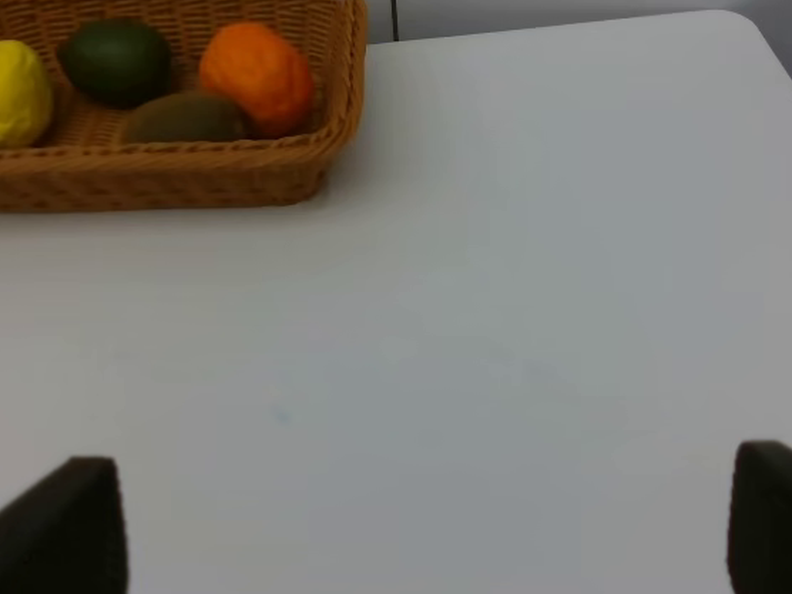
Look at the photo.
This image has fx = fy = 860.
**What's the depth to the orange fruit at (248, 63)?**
Depth: 54.9 cm.

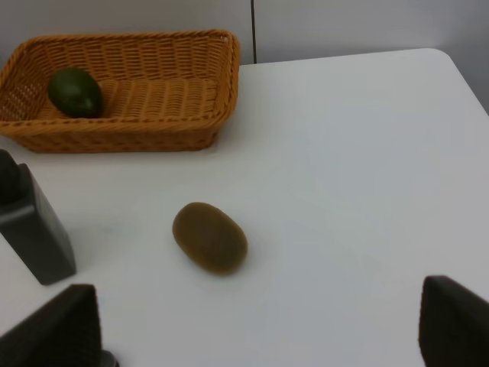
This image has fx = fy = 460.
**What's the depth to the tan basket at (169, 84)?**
Depth: 66.6 cm.

